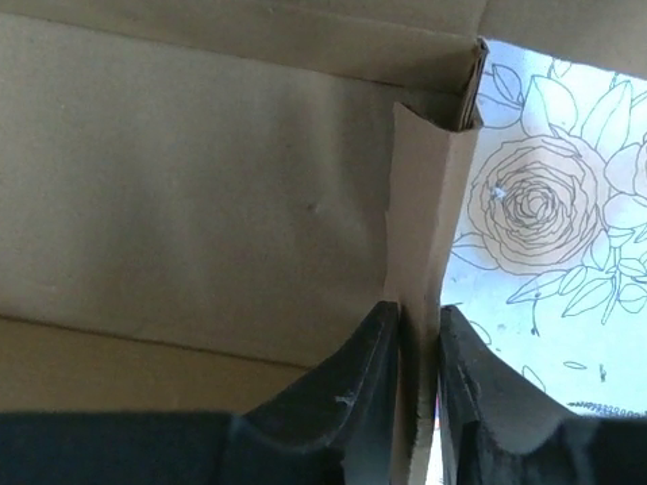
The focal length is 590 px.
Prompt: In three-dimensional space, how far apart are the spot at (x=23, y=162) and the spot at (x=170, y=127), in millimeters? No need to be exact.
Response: 45 millimetres

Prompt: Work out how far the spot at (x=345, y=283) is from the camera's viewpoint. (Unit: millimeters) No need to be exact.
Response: The spot at (x=345, y=283) sits about 175 millimetres away.

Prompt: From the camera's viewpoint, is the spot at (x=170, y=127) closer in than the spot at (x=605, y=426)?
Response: No

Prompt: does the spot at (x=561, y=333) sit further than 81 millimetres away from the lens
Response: Yes

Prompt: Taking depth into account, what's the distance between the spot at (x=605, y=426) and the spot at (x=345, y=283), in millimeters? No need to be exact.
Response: About 144 millimetres, straight-line.

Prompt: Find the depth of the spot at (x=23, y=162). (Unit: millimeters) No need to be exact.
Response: Close to 180 millimetres.

